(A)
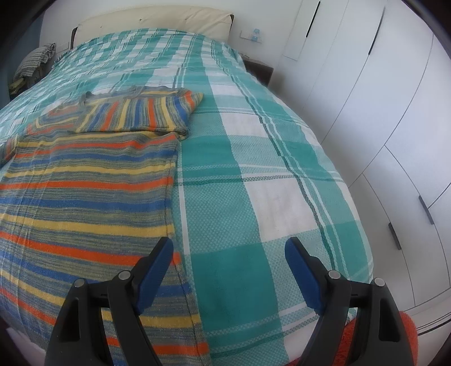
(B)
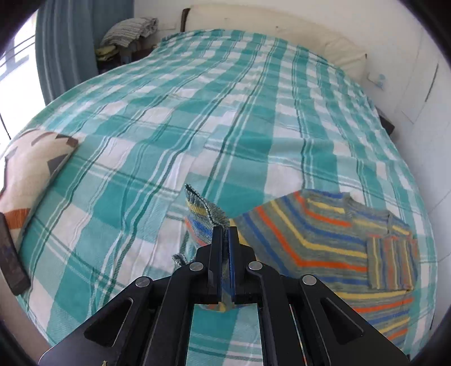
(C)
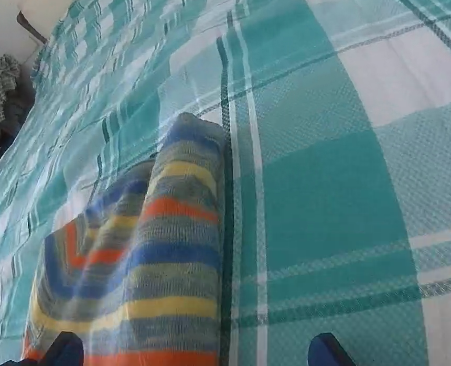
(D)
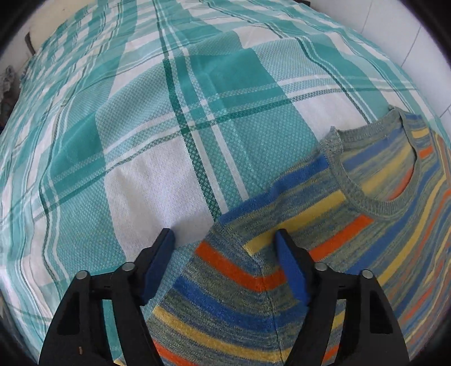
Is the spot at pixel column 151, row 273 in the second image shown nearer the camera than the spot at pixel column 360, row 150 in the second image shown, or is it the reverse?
the spot at pixel column 151, row 273 in the second image shown
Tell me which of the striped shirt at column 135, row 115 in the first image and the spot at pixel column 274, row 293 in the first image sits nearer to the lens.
the spot at pixel column 274, row 293 in the first image
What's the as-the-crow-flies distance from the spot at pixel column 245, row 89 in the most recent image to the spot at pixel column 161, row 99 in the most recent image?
approx. 3.0 inches
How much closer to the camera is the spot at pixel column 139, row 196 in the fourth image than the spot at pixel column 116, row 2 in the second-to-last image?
38.1 inches
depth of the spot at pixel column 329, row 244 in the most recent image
approx. 3.8 inches
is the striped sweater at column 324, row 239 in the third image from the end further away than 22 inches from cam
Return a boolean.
false
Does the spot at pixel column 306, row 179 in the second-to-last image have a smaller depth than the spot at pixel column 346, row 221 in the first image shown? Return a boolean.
true
